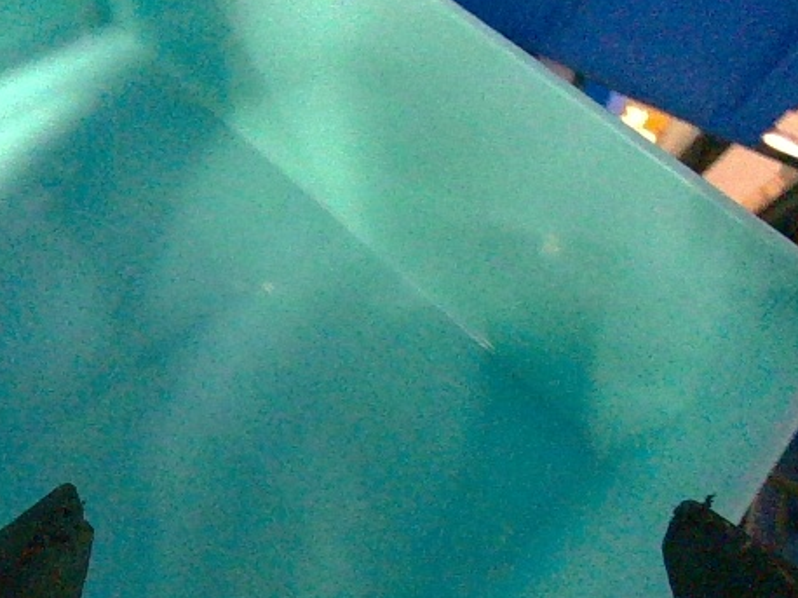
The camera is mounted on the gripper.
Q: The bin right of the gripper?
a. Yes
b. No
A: b. No
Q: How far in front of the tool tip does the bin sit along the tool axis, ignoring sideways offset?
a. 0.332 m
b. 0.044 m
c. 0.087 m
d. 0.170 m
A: d. 0.170 m
